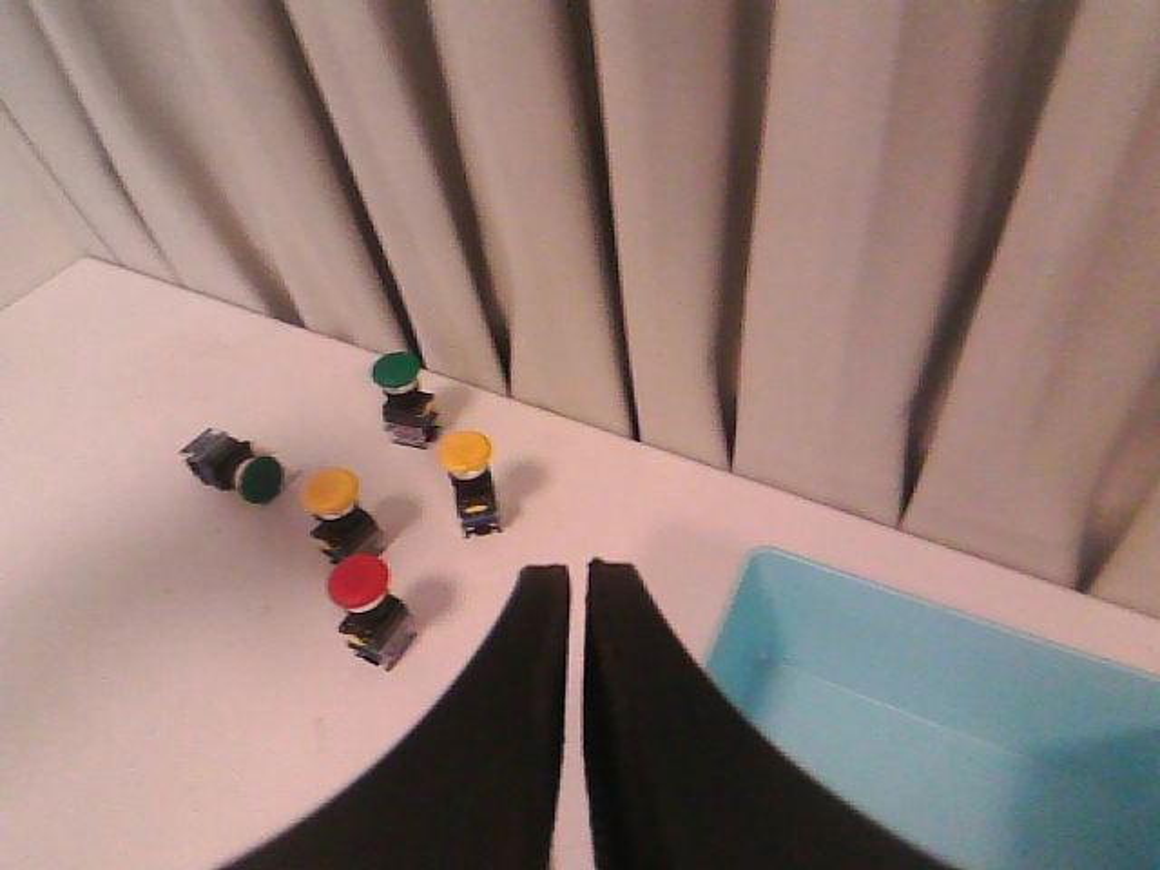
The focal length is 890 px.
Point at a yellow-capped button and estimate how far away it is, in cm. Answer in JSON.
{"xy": [328, 493], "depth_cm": 60.6}
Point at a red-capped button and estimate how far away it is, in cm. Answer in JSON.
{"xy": [359, 579], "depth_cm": 55.4}
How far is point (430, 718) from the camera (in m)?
0.077
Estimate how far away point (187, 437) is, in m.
0.772
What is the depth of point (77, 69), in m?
0.724
